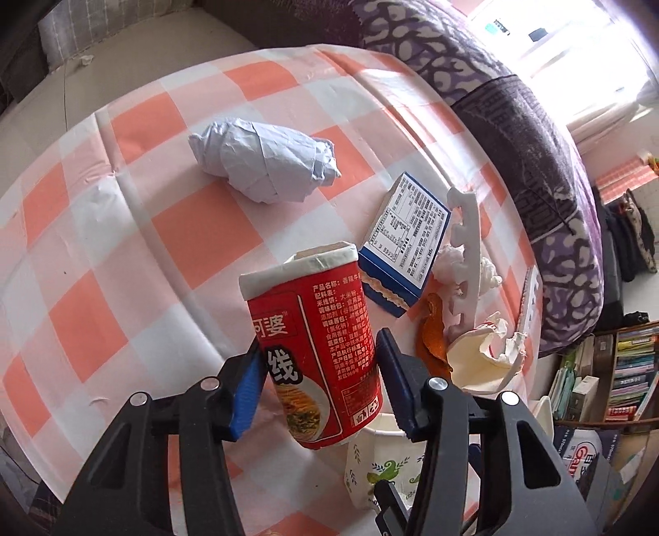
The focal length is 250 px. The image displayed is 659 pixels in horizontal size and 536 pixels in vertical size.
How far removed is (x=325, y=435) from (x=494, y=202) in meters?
0.31

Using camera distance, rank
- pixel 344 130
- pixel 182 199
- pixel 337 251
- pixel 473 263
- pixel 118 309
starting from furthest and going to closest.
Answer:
1. pixel 344 130
2. pixel 473 263
3. pixel 182 199
4. pixel 118 309
5. pixel 337 251

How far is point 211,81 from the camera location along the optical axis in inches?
6.35

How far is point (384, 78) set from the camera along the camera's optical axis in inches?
9.35

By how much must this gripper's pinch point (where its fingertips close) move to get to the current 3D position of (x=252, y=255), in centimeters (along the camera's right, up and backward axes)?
(-4.5, 4.6, -2.4)

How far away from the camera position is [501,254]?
24.1 cm

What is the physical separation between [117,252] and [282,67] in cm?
22.3

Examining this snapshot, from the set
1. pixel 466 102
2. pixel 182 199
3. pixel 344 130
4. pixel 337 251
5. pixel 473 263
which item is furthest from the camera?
pixel 466 102

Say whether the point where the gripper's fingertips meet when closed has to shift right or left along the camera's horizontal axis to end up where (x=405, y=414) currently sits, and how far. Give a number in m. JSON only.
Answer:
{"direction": "right", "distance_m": 0.027}

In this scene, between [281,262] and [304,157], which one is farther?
[281,262]

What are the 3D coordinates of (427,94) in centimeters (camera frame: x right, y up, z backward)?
(14.6, 25.4, -27.3)

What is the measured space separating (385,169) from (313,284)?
6.18 inches

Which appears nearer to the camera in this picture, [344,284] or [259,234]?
[344,284]

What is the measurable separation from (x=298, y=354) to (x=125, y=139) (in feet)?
0.65

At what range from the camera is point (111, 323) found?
0.372 feet

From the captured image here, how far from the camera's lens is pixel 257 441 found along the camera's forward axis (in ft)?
0.43

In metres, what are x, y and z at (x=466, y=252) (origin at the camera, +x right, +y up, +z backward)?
(0.104, 0.015, -0.165)

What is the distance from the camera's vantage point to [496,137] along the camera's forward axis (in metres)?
0.28

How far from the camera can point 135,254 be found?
0.13 meters

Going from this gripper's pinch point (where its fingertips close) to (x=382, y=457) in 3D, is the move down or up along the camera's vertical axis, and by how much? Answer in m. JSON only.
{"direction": "down", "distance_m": 0.075}

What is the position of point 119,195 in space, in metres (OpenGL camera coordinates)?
(-0.141, 0.053, -0.126)

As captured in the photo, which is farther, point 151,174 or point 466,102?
point 466,102

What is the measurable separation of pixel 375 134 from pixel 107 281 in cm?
24.3

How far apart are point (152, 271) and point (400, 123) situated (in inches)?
9.90

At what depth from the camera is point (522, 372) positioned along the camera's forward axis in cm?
24.8

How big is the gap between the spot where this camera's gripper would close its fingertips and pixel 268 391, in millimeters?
53

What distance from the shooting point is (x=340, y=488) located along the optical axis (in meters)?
0.14
